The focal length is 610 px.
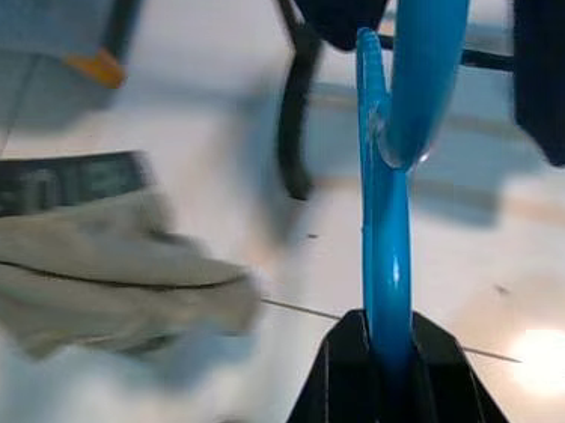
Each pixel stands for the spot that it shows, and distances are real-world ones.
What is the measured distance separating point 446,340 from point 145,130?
773 millimetres

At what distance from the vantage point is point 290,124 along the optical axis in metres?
0.64

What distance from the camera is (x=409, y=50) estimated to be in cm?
6.3

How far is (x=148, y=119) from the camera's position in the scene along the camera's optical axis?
2.709 feet

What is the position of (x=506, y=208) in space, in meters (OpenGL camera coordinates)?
(0.255, 0.003, -0.674)

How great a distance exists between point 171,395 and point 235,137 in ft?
1.06

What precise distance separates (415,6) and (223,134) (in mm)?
739

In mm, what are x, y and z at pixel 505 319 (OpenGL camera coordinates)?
(242, -118, -637)

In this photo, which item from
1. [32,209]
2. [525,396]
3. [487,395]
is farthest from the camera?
[525,396]

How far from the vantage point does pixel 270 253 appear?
720mm

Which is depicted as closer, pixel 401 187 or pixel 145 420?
pixel 401 187

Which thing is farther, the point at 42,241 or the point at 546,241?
the point at 546,241

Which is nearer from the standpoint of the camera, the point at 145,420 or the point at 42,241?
the point at 42,241

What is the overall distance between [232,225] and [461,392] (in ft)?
2.21

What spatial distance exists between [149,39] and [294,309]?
0.43 metres

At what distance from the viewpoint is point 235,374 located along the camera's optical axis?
26.94 inches

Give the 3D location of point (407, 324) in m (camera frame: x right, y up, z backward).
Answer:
(0.018, -0.016, -0.085)

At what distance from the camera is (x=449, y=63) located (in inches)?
2.50

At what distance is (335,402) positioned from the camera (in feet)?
0.25

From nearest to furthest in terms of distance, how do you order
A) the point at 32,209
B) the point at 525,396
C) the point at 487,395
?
1. the point at 487,395
2. the point at 32,209
3. the point at 525,396

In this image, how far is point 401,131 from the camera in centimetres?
7.1

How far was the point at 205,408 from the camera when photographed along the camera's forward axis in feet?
2.23

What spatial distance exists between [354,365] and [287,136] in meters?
0.57
